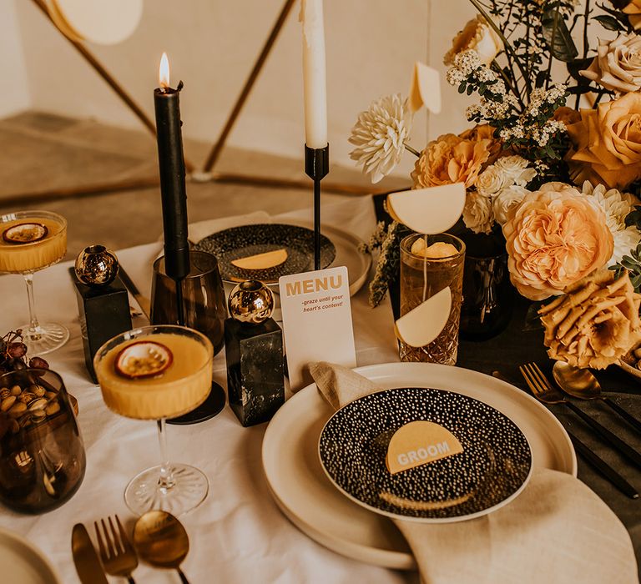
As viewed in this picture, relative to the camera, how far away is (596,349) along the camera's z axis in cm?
92

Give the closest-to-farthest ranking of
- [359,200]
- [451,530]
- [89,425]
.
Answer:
[451,530] → [89,425] → [359,200]

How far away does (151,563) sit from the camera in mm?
705

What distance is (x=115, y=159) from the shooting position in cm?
393

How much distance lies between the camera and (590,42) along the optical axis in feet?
8.38

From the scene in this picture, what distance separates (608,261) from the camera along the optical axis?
36.1 inches

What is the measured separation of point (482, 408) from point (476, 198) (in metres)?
0.33

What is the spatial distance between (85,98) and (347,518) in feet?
13.9

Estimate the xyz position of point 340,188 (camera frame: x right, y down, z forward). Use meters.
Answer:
(0.09, -0.48, 3.27)

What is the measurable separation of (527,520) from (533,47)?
2.41 feet

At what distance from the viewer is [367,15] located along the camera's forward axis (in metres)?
3.33

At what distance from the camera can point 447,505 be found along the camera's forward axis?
2.39 feet

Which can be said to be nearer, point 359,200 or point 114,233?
point 359,200

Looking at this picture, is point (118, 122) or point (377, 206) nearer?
point (377, 206)

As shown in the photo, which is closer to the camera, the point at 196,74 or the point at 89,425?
the point at 89,425

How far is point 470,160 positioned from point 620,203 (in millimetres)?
220

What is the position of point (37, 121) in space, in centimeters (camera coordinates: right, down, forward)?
(-176, -106, 446)

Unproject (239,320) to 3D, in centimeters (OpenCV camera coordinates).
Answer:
(-10, 4, 88)

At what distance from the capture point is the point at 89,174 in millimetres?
3736

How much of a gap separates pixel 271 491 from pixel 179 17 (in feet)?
11.8

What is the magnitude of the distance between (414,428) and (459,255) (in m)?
0.26

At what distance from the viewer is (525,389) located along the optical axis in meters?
1.00

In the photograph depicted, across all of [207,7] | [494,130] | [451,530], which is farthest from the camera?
[207,7]
